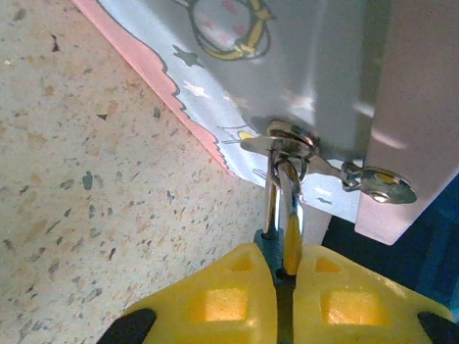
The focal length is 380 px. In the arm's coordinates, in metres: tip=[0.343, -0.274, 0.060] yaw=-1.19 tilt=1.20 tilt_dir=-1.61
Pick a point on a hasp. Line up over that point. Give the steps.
Hasp: pixel (290, 139)
Where the gripper would land: (125, 199)
Gap right in the picture ≈ 0.017 m
Gap up in the picture ≈ 0.028 m
Picture right, in the arm's axes = (cos(yaw), sin(yaw)) = (cos(-1.19), sin(-1.19)) = (0.372, -0.928)
Picture up, in the arm's axes = (-sin(yaw), cos(yaw)) = (0.928, 0.372)
Move = gap right × picture right + gap up × picture up = 0.017 × (0.372, -0.928) + 0.028 × (0.928, 0.372) = (0.032, -0.005) m
Target = tip + move = (0.343, -0.274) + (0.032, -0.005) = (0.375, -0.279) m
Distance to move = √(0.032² + (-0.005)²) = 0.032 m
Lined up before the move (within 0.02 m)? 0.032 ≥ 0.02, so no
